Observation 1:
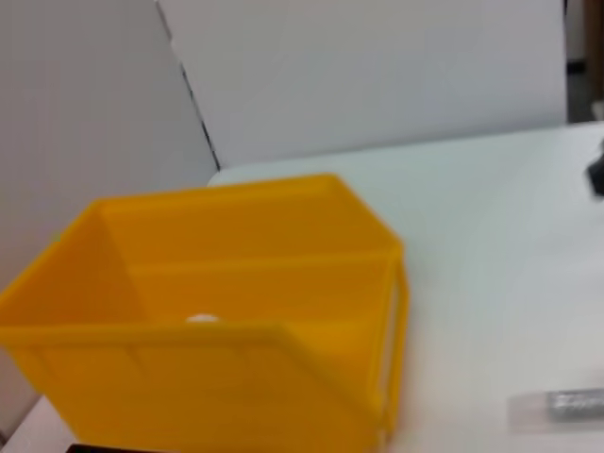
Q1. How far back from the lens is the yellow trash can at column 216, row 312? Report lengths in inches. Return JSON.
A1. {"value_in": 16.9}

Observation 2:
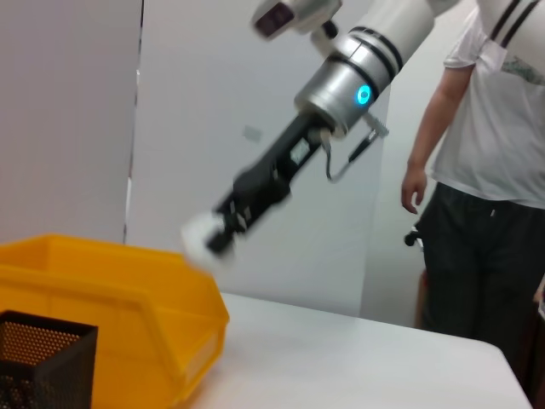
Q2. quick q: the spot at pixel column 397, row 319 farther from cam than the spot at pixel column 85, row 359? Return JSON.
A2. {"value": true}

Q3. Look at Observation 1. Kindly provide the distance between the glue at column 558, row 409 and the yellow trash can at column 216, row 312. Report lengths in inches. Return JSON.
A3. {"value_in": 9.2}

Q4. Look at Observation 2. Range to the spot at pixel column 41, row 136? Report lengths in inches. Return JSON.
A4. {"value_in": 24.6}

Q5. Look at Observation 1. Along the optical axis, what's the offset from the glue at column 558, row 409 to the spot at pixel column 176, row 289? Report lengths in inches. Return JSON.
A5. {"value_in": 4.3}

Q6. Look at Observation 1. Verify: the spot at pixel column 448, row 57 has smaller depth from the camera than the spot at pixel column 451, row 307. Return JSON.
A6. {"value": false}

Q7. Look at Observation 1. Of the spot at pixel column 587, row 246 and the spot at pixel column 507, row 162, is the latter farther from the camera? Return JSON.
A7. {"value": true}

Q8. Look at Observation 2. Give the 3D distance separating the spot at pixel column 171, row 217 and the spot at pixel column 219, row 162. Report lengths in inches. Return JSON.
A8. {"value_in": 4.8}

